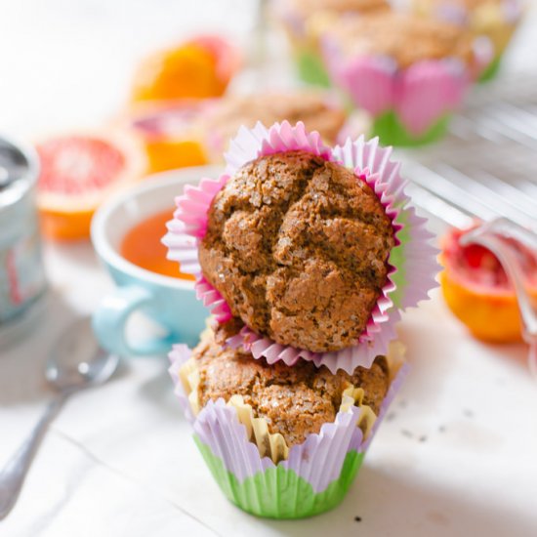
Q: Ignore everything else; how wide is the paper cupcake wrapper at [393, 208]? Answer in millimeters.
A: Maybe 80mm.
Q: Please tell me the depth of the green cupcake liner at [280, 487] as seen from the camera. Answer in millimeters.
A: Estimated at 426mm.
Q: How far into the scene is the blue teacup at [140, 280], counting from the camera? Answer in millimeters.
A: Approximately 499mm.
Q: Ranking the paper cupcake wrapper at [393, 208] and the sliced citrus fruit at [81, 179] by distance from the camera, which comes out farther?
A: The sliced citrus fruit is the more distant one.
